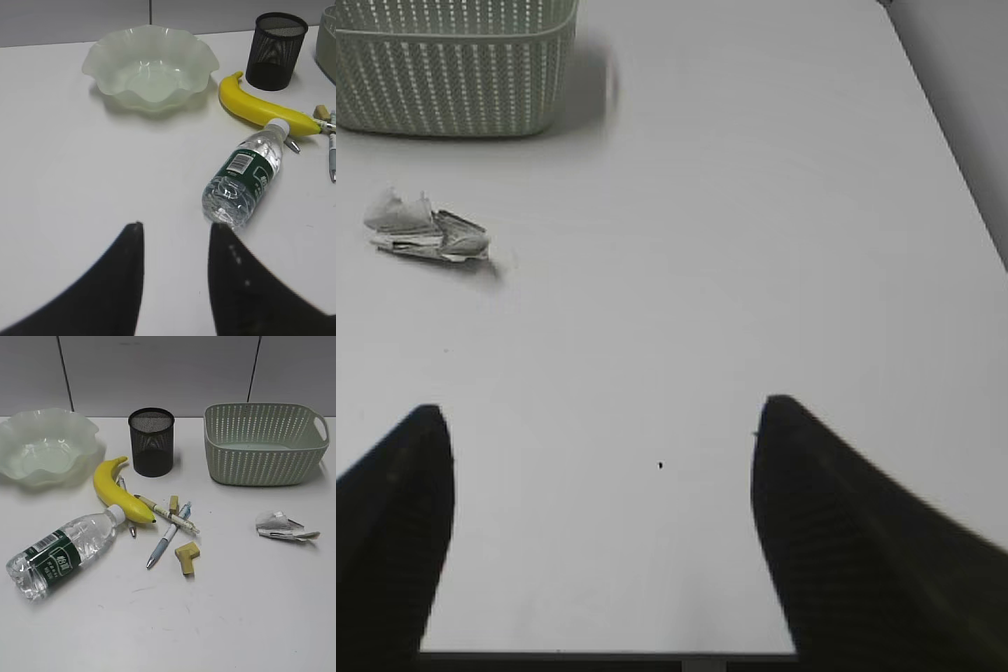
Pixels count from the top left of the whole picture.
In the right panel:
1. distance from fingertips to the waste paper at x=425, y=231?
349 millimeters.
